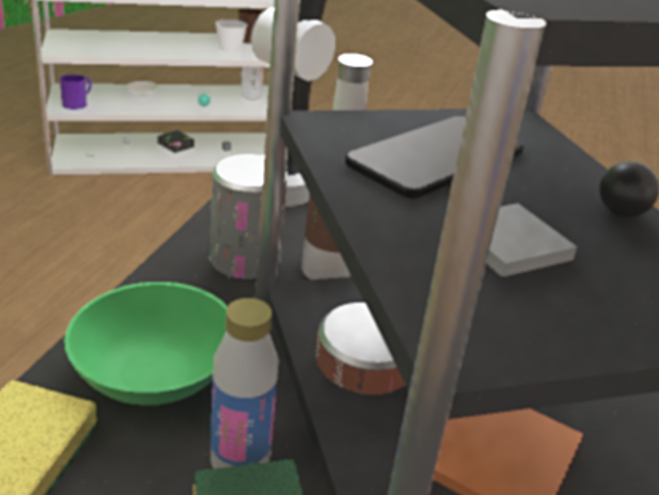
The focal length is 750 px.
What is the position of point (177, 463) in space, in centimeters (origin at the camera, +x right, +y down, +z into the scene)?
(-11.2, 16.0, 56.1)

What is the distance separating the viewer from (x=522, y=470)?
55.5 cm

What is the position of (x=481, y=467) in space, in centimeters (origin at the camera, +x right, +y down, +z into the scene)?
(11.0, 15.9, 55.4)

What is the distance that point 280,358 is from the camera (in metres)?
0.670

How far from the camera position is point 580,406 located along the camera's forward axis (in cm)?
63.3

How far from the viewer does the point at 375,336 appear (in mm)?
627

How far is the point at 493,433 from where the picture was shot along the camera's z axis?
0.583 m

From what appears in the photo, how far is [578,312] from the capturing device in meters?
0.431

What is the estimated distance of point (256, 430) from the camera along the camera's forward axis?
1.742 ft

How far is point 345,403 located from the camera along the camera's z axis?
0.607 metres
